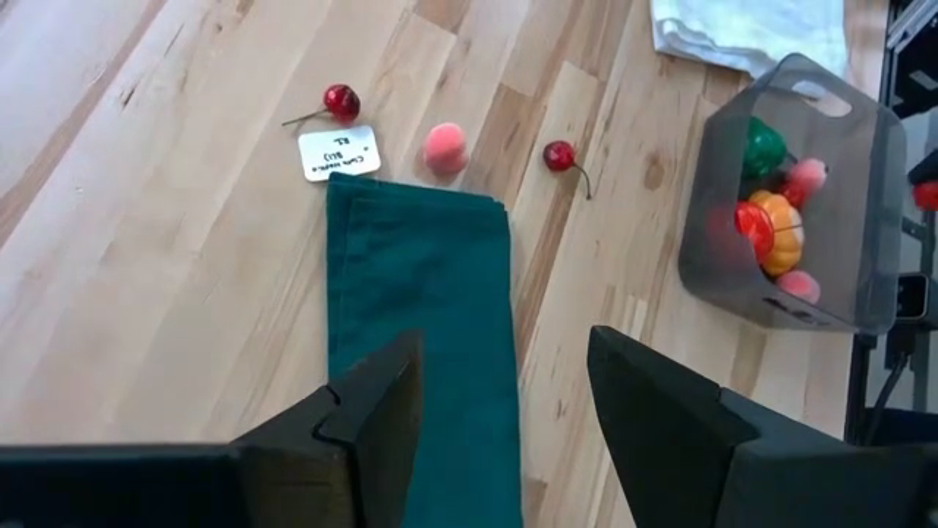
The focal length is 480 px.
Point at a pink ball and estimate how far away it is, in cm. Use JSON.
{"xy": [444, 145], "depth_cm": 32.1}
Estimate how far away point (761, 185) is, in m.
0.433
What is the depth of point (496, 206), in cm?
33.9
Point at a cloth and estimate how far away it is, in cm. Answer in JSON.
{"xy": [418, 241], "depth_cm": 31.9}
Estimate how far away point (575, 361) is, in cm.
35.2
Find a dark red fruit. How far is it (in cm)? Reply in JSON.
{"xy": [559, 151], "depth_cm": 36.2}
